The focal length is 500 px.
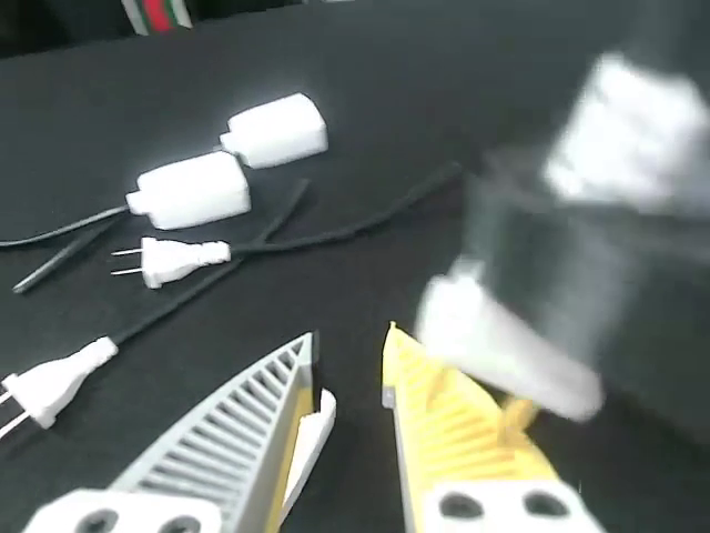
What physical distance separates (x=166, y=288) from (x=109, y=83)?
0.598ft

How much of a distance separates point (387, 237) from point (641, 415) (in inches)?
5.44

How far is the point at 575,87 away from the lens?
358 mm

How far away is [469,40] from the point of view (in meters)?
0.393

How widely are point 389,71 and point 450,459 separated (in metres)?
0.324

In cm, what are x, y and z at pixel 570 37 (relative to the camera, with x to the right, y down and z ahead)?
(18.1, -17.7, 40.3)

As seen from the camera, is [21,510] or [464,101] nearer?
[21,510]

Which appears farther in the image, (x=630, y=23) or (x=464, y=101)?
(x=630, y=23)

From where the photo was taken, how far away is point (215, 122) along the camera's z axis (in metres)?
0.320

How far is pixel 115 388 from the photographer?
0.681 feet

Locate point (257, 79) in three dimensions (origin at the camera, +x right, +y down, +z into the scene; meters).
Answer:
(-0.059, -0.125, 0.351)

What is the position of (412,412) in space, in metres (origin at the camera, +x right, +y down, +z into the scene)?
(0.013, 0.029, 0.096)

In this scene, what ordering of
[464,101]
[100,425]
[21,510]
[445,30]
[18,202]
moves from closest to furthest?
[21,510]
[100,425]
[18,202]
[464,101]
[445,30]

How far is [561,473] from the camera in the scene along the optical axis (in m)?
0.194

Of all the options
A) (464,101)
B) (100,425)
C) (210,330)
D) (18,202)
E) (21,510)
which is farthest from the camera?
(464,101)

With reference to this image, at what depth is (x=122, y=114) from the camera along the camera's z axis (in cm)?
32.2

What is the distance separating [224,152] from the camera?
27.5cm

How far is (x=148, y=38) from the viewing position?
1.251ft

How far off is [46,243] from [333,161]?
0.158 metres

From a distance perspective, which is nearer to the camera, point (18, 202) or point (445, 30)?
point (18, 202)

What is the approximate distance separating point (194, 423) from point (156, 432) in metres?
0.120

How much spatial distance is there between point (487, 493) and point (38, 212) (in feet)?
0.888

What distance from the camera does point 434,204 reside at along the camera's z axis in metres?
0.282
